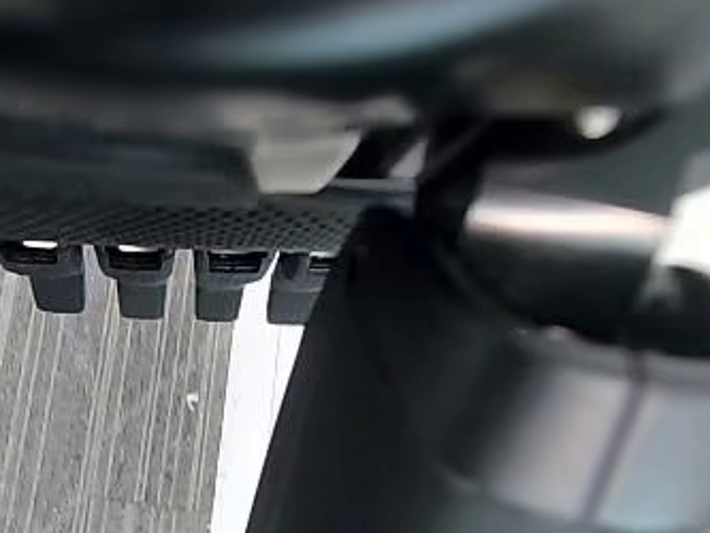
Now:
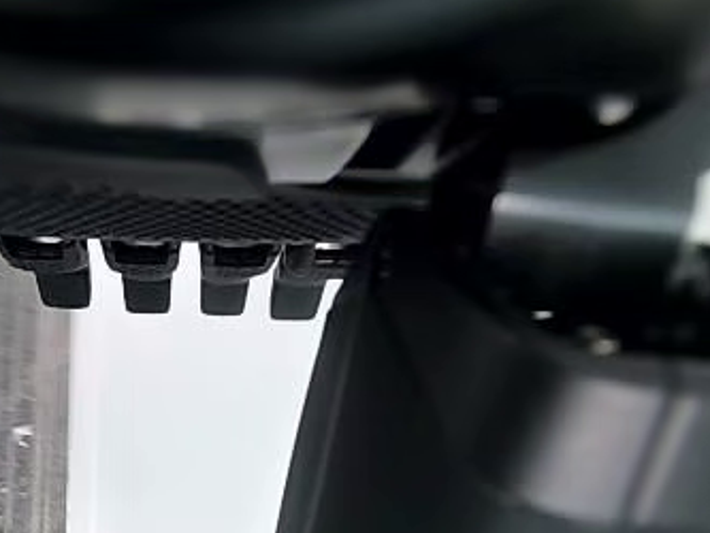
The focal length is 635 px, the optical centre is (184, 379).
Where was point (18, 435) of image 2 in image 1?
[192, 398]
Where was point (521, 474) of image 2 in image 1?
on the gripper
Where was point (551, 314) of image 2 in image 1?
on the gripper
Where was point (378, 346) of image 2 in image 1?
on the gripper
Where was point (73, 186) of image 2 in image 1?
on the gripper
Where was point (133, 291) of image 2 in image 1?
on the gripper
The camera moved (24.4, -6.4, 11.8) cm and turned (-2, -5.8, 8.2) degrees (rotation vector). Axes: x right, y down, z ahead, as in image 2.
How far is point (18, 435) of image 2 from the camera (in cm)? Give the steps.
In image 1: (192, 398)
Lens distortion: small
Corrected for the turn = (192, 398) rotated by (2, 5.8, -8.2) degrees = (257, 370)
Parallax in x = 257 - 18 = 239 px
Pixels from centre = 257 - 184 = 73 px
Depth = (focal length * move right - pixels from centre * move ahead) / parallax = (635 * 24.4 - 73 * 11.8) / 239 = (15494 - 861.4) / 239 = 14632.6 / 239 = 61.2 cm
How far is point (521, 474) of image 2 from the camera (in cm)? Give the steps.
In image 1: it moves with the camera, so can't triangulate
Depth: about 4.2 cm
